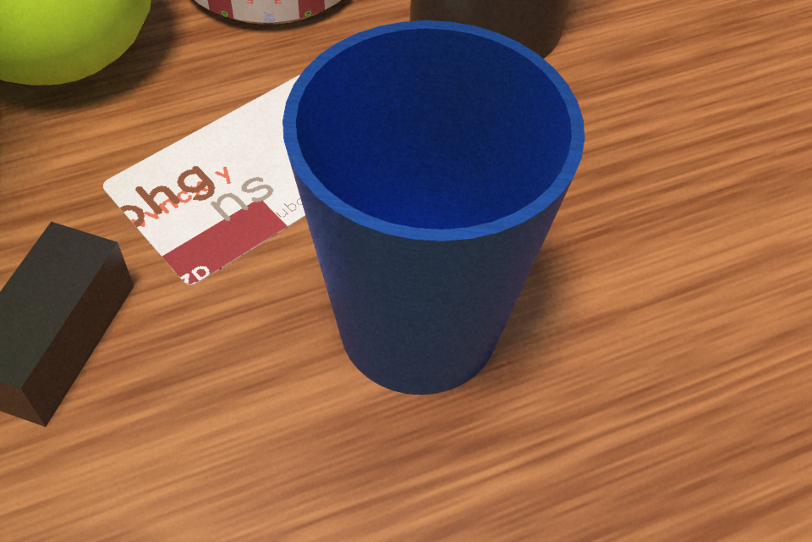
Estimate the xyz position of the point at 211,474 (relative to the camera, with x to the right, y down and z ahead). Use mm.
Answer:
(-53, 55, 255)

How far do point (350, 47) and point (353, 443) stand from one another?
108mm

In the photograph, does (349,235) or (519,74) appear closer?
(349,235)

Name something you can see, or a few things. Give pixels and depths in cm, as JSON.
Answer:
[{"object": "block", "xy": [56, 318], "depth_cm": 25.5}, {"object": "card", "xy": [215, 190], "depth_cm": 31.2}]

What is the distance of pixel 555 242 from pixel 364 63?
102 millimetres

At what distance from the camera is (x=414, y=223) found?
281 millimetres

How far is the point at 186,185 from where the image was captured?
12.30 inches

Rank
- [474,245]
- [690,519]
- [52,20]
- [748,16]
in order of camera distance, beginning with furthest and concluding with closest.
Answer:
1. [748,16]
2. [52,20]
3. [690,519]
4. [474,245]

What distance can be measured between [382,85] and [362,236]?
58mm

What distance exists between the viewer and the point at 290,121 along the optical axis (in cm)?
21.1

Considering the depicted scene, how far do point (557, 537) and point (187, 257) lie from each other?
14.1cm

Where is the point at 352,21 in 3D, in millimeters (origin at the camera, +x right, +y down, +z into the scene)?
(-21, -97, 364)

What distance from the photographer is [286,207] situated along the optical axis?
308 mm

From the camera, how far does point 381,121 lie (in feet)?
0.817

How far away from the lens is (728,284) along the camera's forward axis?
296 millimetres

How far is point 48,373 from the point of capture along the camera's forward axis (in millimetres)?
254

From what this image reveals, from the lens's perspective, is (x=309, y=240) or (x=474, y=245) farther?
(x=309, y=240)

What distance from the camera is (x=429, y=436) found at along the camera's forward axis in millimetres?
263
